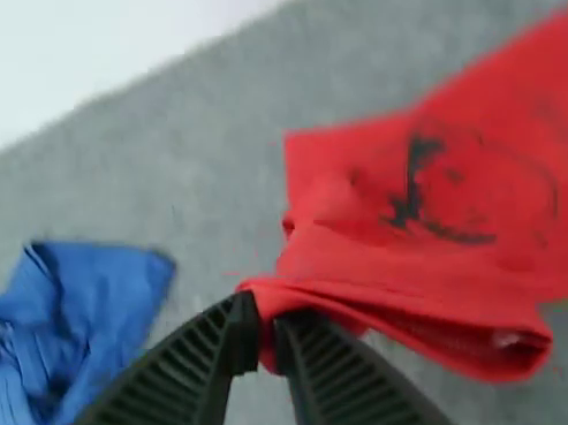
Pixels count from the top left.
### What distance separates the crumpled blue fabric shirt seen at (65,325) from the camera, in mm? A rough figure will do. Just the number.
385

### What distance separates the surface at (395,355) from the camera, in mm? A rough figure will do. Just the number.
327

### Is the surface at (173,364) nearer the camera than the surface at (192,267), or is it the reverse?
surface at (173,364)

